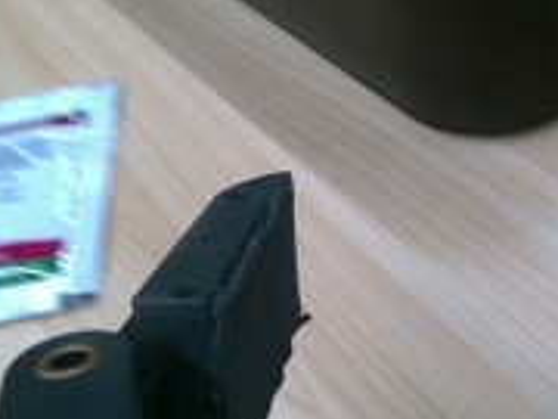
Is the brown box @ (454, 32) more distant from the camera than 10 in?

no

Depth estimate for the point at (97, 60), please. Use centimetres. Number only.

26.7

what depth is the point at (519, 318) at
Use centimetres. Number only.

16.8

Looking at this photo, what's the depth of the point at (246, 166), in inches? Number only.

8.7

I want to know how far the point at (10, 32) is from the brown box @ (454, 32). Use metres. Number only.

0.196

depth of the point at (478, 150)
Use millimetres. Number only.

197

